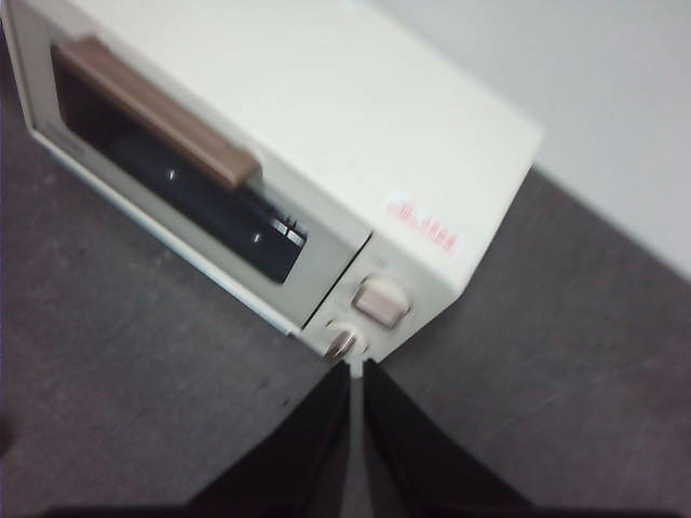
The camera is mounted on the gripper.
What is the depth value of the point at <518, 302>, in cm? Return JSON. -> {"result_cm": 58.0}
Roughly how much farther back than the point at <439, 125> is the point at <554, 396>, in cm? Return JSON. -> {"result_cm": 17.5}
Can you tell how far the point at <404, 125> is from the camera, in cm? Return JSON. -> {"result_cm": 33.8}
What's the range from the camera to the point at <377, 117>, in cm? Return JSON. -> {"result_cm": 33.2}
